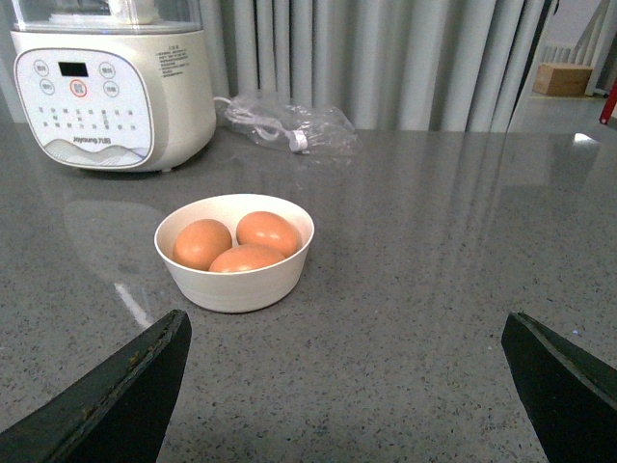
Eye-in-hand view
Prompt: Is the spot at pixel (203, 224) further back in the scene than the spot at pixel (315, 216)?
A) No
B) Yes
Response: A)

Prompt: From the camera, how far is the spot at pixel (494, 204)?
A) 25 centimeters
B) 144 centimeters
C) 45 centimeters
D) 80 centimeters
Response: C)

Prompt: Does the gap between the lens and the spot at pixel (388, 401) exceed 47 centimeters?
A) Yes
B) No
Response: B)

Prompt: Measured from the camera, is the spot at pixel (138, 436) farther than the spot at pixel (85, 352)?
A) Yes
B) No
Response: B)

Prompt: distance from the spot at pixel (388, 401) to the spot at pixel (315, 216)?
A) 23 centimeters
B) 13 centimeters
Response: A)

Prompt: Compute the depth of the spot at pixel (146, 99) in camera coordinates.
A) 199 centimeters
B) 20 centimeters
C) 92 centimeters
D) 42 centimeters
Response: D)

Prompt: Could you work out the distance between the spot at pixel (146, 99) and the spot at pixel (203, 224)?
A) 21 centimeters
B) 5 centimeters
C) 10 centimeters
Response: A)

